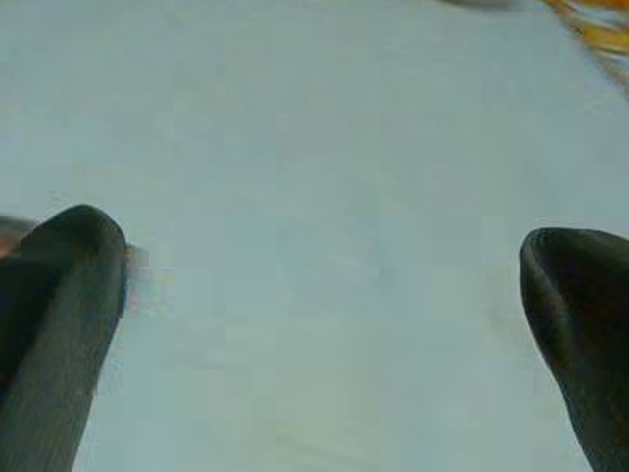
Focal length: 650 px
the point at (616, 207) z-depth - 0.541 metres
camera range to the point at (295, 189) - 0.492 metres
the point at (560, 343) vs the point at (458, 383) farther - the point at (458, 383)
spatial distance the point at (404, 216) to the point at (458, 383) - 0.157 metres
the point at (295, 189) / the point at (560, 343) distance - 0.401 metres
